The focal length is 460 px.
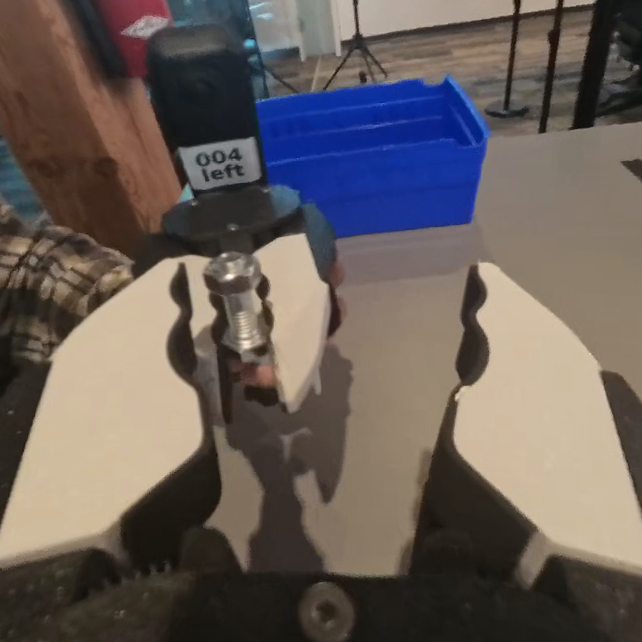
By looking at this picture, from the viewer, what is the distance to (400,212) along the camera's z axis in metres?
0.487

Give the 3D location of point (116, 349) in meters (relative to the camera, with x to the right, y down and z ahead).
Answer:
(-0.040, 0.005, 0.092)

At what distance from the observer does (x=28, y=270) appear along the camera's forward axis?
40.0 centimetres

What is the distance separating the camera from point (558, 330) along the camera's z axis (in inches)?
3.85

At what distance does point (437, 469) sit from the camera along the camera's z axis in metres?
0.081

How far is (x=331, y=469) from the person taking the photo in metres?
0.312

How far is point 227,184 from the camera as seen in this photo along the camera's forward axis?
256mm

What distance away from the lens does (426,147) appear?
1.403ft

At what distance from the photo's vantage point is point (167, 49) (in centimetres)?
19.3

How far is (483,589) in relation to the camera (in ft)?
0.175

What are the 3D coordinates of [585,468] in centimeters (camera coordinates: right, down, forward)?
(4.0, 2.2, 7.0)

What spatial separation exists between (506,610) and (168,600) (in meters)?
0.036

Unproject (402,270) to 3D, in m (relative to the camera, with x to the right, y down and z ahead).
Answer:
(0.081, -0.053, 0.457)
